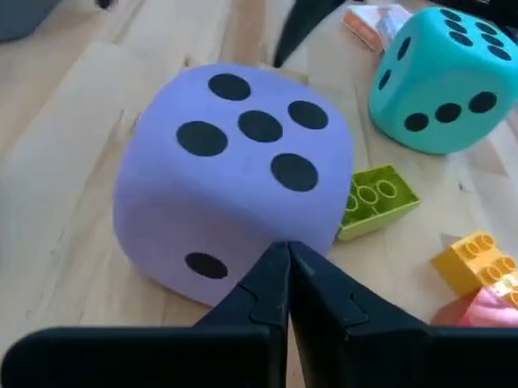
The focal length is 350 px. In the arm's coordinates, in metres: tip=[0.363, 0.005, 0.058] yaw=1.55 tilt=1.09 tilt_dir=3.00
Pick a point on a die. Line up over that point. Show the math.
Die: at (233, 183)
Where the gripper would land: (248, 335)
Offset right in the picture ~ -0.021 m
Offset up in the picture ~ 0.015 m
Picture right, in the arm's axes = (cos(yaw), sin(yaw)) = (cos(1.55), sin(1.55)) = (0.021, 1.000)
Picture up, in the arm's axes = (-sin(yaw), cos(yaw)) = (-1.000, 0.021)
Move = offset right * picture right + offset up * picture up = -0.021 * (0.021, 1.000) + 0.015 * (-1.000, 0.021) = (-0.015, -0.021) m
Goal = tip + move = (0.363, 0.005) + (-0.015, -0.021) = (0.348, -0.016) m
Distance to move = sqrt((-0.015)**2 + (-0.021)**2) = 0.026 m
Lined up before the move (within 0.02 m)? 0.026 >= 0.02, so no
